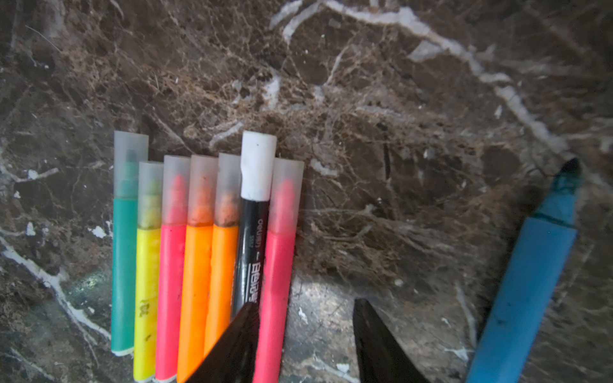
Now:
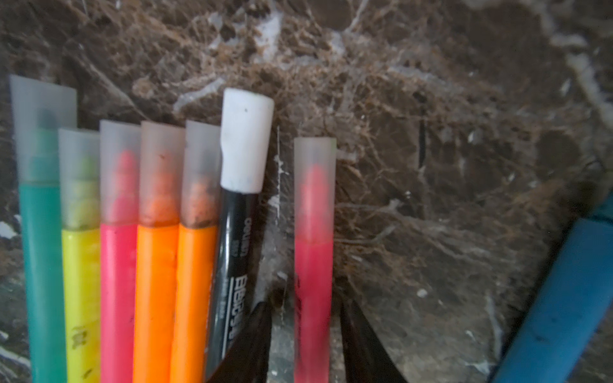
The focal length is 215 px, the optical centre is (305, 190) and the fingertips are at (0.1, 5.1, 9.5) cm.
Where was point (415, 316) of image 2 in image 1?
[395, 303]
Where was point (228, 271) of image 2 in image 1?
[246, 258]
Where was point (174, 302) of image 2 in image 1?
[209, 283]
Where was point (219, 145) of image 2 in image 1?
[240, 168]
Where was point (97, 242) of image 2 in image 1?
[159, 238]
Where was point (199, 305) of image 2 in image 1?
[226, 286]
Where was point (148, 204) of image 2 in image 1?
[194, 210]
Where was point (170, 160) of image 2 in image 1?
[209, 180]
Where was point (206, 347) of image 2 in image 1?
[231, 320]
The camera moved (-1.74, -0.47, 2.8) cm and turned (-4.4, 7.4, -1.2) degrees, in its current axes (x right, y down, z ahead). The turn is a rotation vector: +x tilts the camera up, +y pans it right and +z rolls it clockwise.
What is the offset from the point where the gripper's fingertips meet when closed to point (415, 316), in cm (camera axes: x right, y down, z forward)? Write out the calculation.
In image 1: (395, 303)
Lens distortion: small
Corrected for the turn = (395, 303) rotated by (4.4, -7.4, 1.2) degrees = (359, 280)
Shift in x = 359 - 415 = -56 px
Pixels from centre = 359 - 305 = 54 px
Depth = (focal length × move right - pixels from centre × move ahead) / shift = (215 × (-1.74) - 54 × 2.8) / (-56) = (-374.1 - 151.2) / (-56) = -525.3 / (-56) = 9.4 cm
Right of the camera ≈ 4.8 cm
Down from the camera ≈ 5.1 cm
Offset = (right, down, depth) - fingertips = (4.8, 5.1, 9.4) - (0.1, 5.1, 9.5) = (4.7, 0.0, -0.1) cm
If I closed now, would that point be between the fingertips? maybe
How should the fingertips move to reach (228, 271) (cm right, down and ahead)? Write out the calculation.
In image 1: (246, 258)
Lens distortion: small
Corrected for the turn = (246, 258) rotated by (4.4, -7.4, 1.2) degrees = (215, 241)
Shift in y = 241 - 271 = -30 px
Pixels from centre = 241 - 190 = 51 px
Depth = (focal length × move down - pixels from centre × move ahead) / shift = (215 × (-0.47) - 51 × 2.8) / (-30) = (-101.05 - 142.8) / (-30) = -243.85 / (-30) = 8.1 cm
Right of the camera ≈ -2.9 cm
Down from the camera ≈ 2.8 cm
Offset = (right, down, depth) - fingertips = (-2.9, 2.8, 8.1) - (0.1, 5.1, 9.5) = (-3.0, -2.3, -1.4) cm
If I closed now, would that point be between the fingertips? no
